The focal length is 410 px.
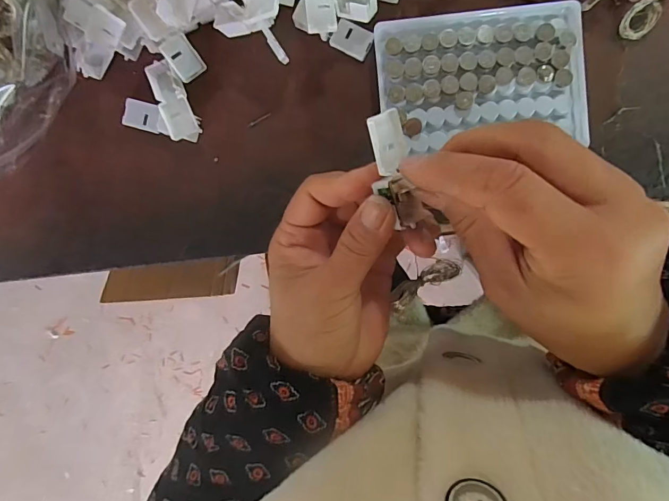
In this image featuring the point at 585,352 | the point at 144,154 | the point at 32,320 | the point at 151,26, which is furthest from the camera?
the point at 32,320

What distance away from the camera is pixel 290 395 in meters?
0.21

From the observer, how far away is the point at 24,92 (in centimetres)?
25.5

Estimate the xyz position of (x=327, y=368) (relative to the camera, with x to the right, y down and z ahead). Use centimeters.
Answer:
(-0.3, 6.1, 22.0)

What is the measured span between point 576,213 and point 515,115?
5.80 inches

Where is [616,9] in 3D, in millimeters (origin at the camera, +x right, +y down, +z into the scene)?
(186, -159, 254)

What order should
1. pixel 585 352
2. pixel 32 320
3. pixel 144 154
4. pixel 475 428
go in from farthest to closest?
pixel 32 320 → pixel 144 154 → pixel 475 428 → pixel 585 352

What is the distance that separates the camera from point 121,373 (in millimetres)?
1157

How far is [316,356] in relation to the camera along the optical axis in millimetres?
214

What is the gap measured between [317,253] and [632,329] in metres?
0.15

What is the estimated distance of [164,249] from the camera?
30.9 cm

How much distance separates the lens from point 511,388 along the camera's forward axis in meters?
0.22

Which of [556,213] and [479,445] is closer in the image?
[556,213]

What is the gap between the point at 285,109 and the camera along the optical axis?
29.0 cm

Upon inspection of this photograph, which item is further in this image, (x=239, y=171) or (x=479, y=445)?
(x=239, y=171)

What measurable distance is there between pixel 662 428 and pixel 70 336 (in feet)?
4.15

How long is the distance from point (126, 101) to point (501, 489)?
322mm

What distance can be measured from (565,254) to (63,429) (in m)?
1.37

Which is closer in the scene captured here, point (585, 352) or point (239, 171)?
point (585, 352)

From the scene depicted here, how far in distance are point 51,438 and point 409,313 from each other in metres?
1.18

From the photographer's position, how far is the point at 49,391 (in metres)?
1.14

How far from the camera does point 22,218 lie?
1.038 ft

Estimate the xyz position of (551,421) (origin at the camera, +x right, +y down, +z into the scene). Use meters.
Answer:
(0.099, 0.077, 0.187)
